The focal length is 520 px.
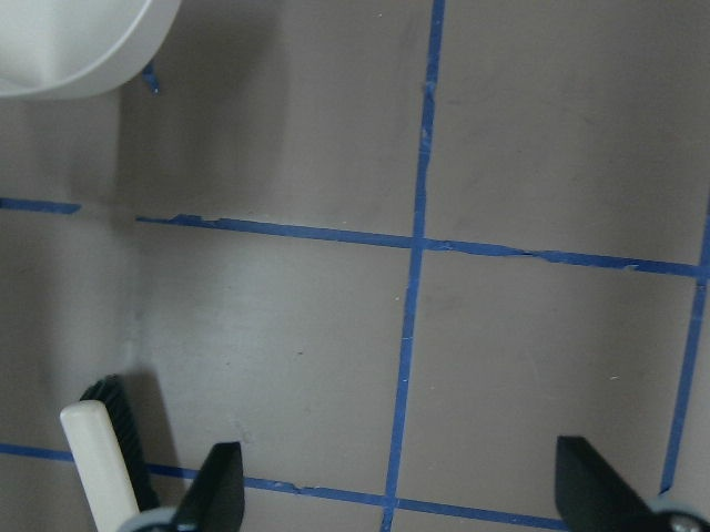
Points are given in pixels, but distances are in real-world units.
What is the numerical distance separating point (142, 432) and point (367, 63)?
0.39m

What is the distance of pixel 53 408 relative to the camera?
0.49 metres

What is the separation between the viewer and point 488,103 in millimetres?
426

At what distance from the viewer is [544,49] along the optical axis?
41.7cm

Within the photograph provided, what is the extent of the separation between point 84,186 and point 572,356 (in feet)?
1.49

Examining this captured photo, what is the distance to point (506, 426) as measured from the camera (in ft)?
1.50

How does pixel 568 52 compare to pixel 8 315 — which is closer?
pixel 568 52

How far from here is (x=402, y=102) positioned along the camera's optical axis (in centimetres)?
43.1

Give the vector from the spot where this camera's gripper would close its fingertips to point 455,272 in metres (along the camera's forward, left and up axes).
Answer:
(0.284, -0.072, 0.052)

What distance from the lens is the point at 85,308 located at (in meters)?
0.47

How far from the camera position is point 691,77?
1.348 feet

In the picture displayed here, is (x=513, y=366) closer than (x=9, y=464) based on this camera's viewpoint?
Yes

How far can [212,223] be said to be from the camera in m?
0.46

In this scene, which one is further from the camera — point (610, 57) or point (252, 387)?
point (252, 387)

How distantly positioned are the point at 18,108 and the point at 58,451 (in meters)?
0.32

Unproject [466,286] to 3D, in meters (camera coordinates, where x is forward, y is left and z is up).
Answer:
(0.444, -0.094, -0.018)

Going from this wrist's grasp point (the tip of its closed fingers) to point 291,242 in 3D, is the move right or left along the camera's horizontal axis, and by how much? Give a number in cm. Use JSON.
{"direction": "left", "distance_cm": 7.0}

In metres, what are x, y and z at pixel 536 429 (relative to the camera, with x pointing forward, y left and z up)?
(0.454, -0.157, -0.144)

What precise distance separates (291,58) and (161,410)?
338 millimetres

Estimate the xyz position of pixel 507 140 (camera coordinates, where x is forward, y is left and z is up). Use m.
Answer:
(0.428, -0.124, 0.104)

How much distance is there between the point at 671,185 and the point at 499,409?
0.24 m

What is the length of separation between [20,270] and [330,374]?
0.30 m

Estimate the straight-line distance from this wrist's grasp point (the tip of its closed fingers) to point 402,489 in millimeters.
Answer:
344

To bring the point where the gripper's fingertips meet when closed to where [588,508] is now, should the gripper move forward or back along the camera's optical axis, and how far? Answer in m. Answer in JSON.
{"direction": "back", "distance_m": 0.036}

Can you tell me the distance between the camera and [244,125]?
17.46 inches
